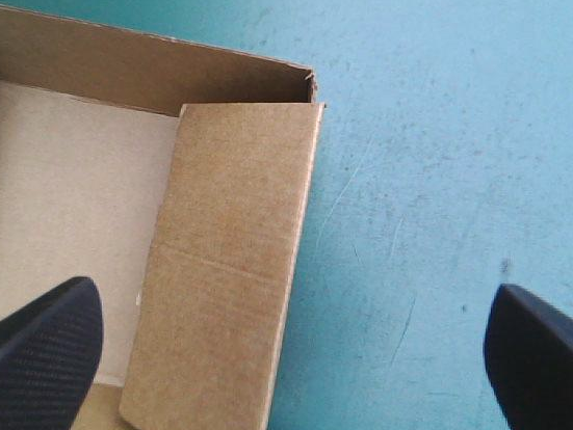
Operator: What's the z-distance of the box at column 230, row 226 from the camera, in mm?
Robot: 239
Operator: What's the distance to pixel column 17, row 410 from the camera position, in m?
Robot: 0.090
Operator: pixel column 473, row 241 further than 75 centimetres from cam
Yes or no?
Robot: no
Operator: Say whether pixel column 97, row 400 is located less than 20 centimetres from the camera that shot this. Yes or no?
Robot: no
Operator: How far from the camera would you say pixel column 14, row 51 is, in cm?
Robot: 28.7
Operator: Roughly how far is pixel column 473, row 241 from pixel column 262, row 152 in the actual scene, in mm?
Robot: 176
